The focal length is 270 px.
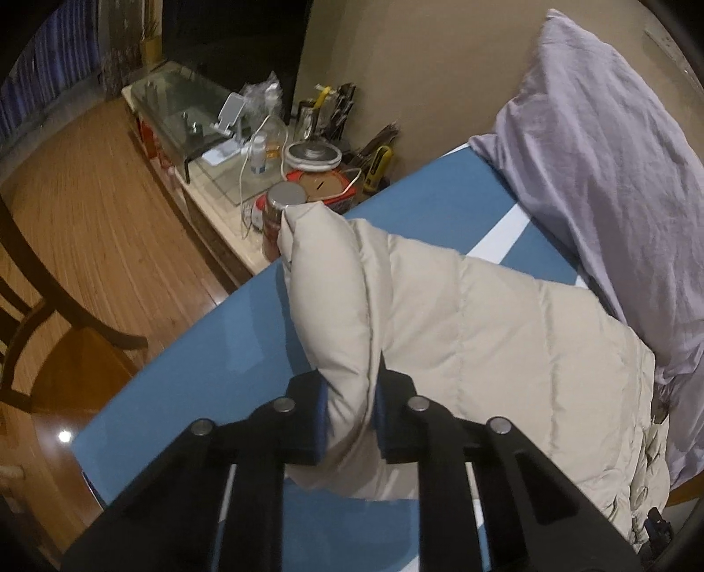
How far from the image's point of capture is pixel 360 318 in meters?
0.109

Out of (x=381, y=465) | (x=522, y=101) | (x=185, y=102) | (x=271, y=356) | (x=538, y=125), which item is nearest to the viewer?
(x=381, y=465)

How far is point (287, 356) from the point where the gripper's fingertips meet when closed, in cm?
4.2

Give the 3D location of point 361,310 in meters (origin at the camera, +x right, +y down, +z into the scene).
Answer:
(0.005, 0.010, 0.111)

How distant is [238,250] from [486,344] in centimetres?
58.0

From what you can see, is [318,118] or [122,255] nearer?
[318,118]

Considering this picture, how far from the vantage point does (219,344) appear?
0.144m

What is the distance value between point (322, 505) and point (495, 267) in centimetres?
20.9

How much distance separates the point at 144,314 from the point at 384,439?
1064mm

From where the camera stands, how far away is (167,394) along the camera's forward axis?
12.2 centimetres

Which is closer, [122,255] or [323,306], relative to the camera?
[323,306]

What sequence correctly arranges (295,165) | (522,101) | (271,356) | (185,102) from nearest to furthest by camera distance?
1. (271,356)
2. (522,101)
3. (295,165)
4. (185,102)

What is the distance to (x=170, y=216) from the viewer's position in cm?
97.6

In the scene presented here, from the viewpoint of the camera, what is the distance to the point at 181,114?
0.669m

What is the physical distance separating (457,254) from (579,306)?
5.89 inches

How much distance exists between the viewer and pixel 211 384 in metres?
0.133

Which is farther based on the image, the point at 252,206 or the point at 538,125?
the point at 252,206

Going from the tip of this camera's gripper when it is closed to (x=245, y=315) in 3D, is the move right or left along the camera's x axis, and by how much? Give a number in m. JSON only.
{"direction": "left", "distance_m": 0.064}

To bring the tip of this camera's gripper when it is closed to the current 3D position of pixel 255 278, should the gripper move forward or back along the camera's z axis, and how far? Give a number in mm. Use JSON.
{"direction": "forward", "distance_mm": 39}

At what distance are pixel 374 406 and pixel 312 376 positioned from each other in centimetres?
2.6

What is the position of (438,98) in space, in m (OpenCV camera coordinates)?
(0.187, -0.403, 0.452)

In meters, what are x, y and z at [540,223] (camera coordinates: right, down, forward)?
(0.249, -0.083, 0.284)

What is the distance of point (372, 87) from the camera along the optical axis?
52.8 centimetres

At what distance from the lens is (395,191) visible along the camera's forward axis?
23.4cm

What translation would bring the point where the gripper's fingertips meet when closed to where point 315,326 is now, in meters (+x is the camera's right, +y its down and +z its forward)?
(-0.014, -0.019, -0.025)

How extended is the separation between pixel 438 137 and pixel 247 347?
23.13 inches

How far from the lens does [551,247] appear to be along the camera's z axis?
0.277m
